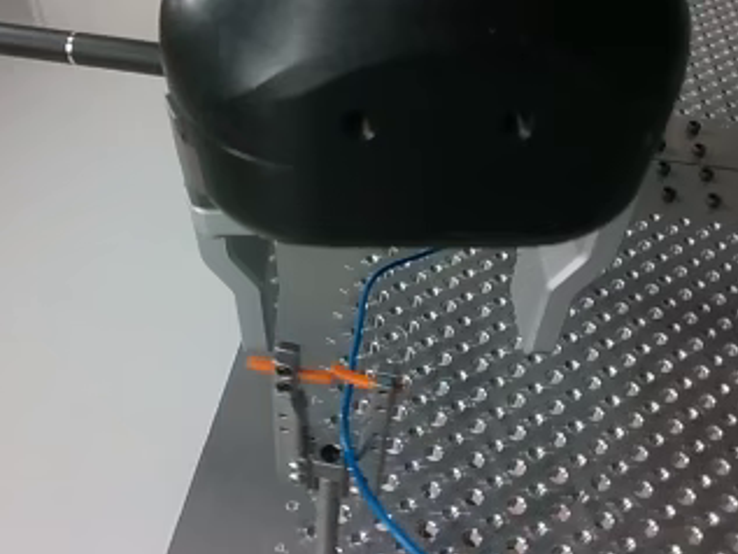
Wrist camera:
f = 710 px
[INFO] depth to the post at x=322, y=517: 9 inches.
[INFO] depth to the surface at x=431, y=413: 14 inches.
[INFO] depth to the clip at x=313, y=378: 7 inches.
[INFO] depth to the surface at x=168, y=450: 13 inches.
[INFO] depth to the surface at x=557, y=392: 15 inches.
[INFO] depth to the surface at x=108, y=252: 17 inches.
